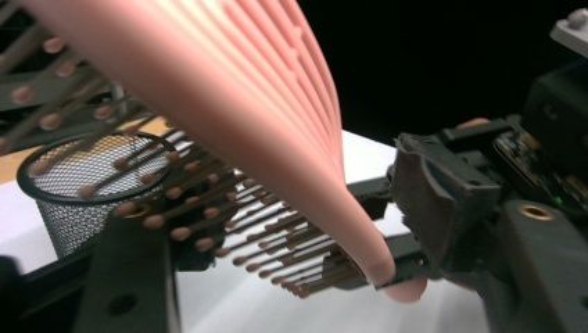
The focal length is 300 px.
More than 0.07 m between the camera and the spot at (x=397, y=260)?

yes

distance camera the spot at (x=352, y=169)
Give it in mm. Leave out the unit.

421

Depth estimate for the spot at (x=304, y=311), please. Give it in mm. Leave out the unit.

232

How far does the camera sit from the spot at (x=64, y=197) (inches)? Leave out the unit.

6.4

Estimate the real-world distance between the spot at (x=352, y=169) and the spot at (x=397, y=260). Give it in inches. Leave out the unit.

12.5

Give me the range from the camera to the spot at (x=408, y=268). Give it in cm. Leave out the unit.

11.3

